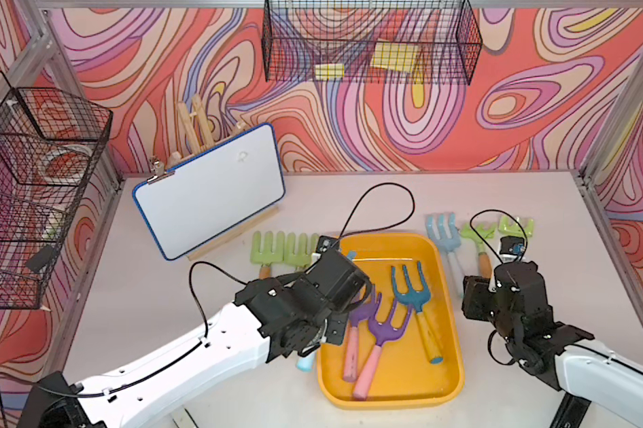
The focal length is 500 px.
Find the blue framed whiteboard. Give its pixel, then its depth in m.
(224, 176), 0.928 m
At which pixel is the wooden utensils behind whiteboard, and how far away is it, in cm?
(192, 130), 90.7 cm
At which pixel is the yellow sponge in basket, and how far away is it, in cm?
(401, 57), 91.4 cm
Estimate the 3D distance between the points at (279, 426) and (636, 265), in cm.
84.3
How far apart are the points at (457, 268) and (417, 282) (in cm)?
9.0
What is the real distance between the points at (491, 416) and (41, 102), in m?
1.01
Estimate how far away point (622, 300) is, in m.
1.02
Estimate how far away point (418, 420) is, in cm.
85.2
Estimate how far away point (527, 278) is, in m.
0.67
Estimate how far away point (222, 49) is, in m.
1.02
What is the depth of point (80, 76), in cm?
104.6
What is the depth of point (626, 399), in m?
0.53
